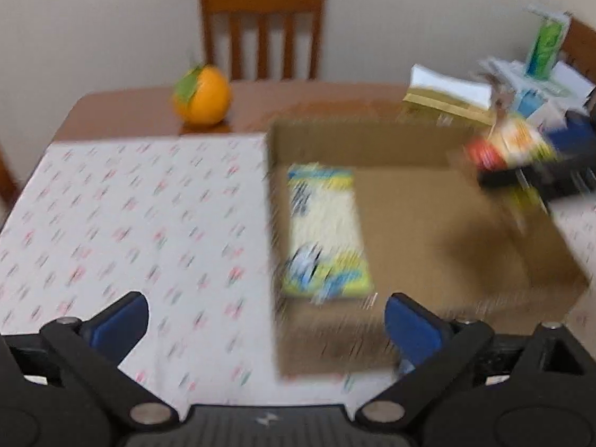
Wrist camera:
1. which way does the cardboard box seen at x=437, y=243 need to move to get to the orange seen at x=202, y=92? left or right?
left
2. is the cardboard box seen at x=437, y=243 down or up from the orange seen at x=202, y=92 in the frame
down
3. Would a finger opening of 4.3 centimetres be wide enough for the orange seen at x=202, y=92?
nope
